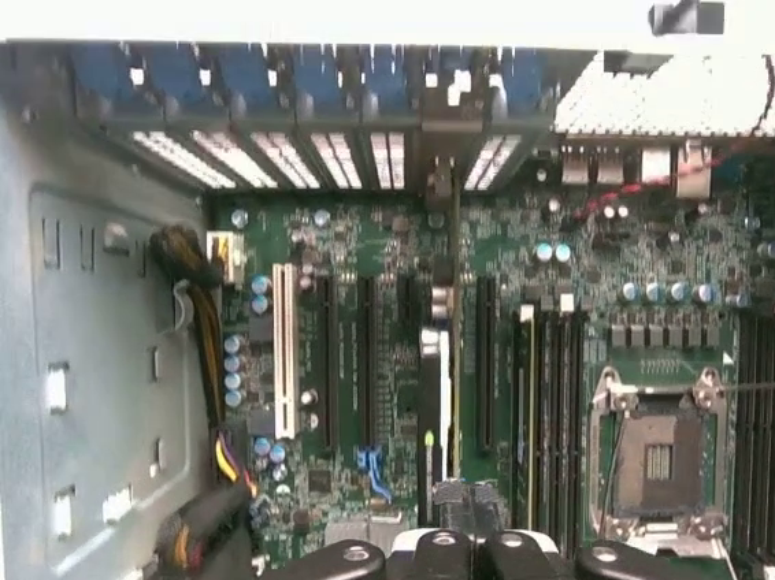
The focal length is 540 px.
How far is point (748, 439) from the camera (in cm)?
29.4
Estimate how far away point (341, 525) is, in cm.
28.4
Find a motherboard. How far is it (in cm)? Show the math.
Location: (537, 338)
Opposite edges: (227, 366), (758, 358)
Size in the image = √((758 − 227)² + (366 − 358)²) = 531 px
Actual size ≈ 28.1 cm
Depth = focal length × actual size / size in the image = 540 × 28.1 / 531 = 28.6 cm
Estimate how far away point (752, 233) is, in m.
0.288
